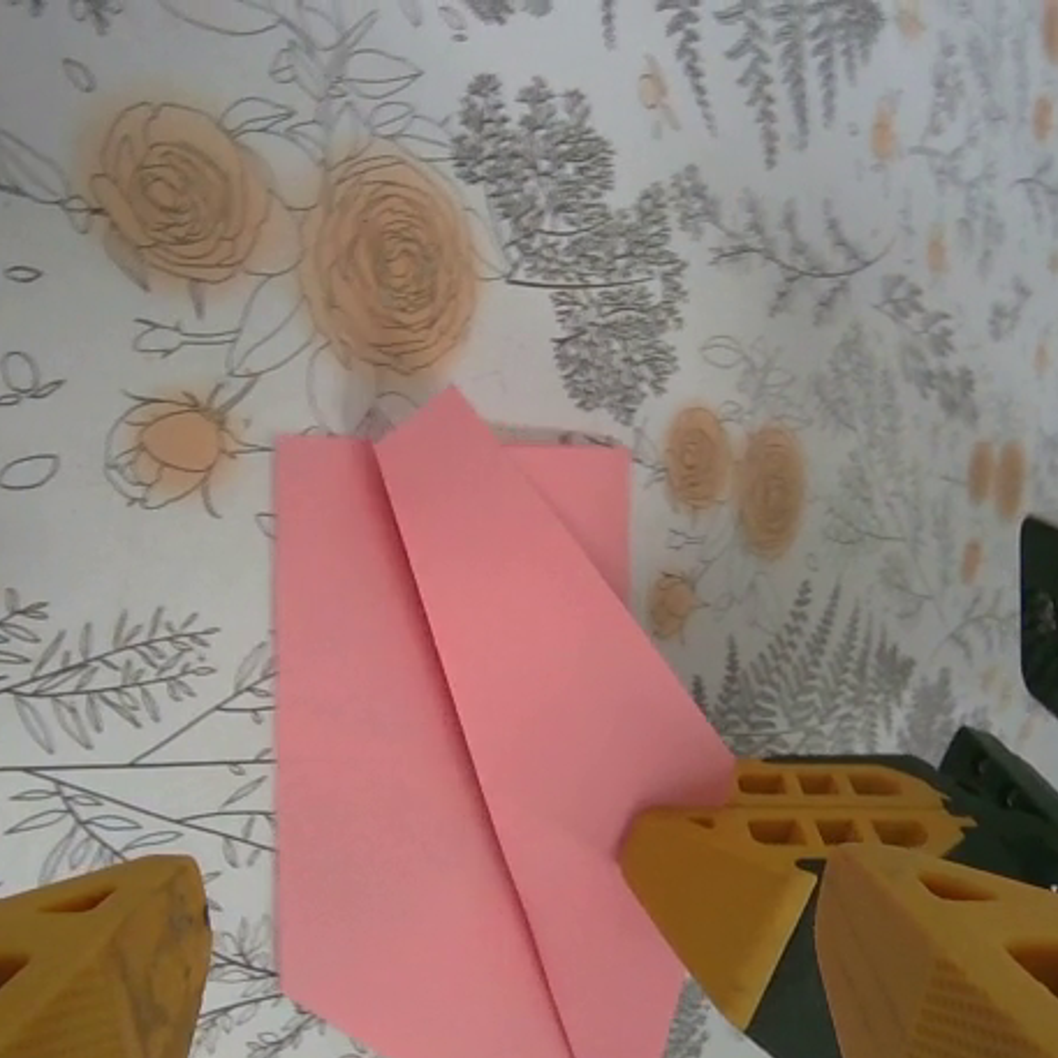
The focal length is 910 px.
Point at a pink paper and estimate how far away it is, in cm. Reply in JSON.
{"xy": [582, 728], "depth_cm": 18.6}
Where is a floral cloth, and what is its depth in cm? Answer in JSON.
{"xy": [823, 253], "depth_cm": 27.9}
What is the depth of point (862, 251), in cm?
29.7
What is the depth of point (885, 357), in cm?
31.6
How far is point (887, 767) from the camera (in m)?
0.20
